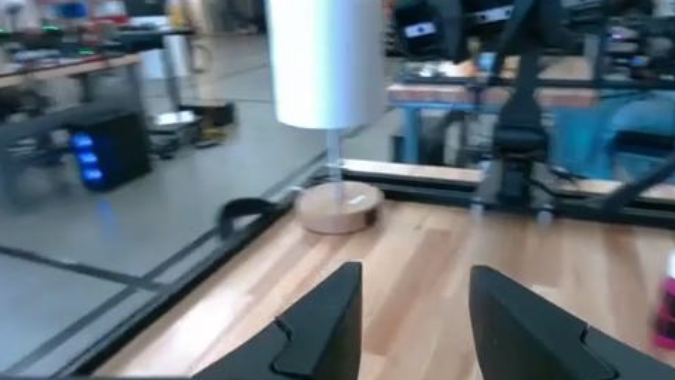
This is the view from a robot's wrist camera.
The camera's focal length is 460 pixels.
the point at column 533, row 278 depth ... 0.560 meters
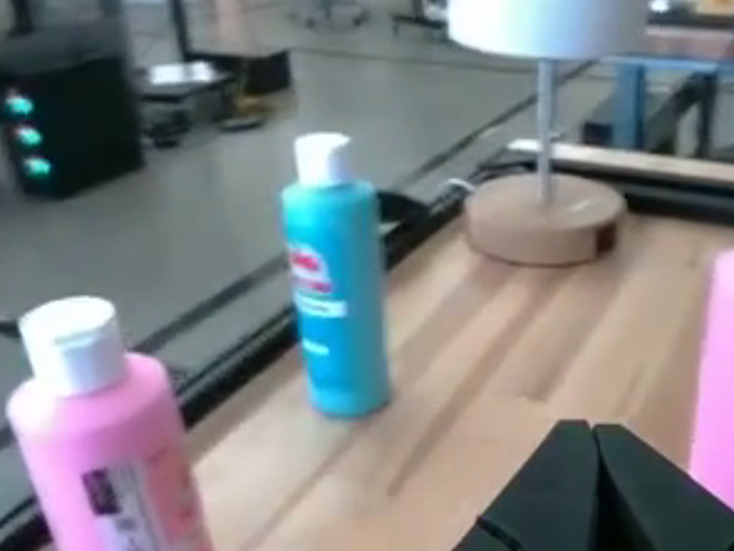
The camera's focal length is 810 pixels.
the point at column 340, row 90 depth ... 4.836 meters
